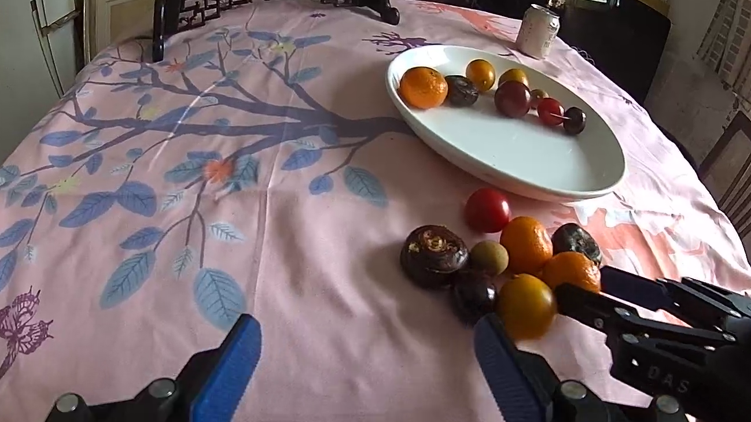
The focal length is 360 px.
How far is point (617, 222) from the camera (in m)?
0.268
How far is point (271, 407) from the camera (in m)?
0.150
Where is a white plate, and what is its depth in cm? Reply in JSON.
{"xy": [525, 156], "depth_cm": 30.0}
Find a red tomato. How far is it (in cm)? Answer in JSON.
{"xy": [486, 211], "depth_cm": 22.6}
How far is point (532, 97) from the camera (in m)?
0.353
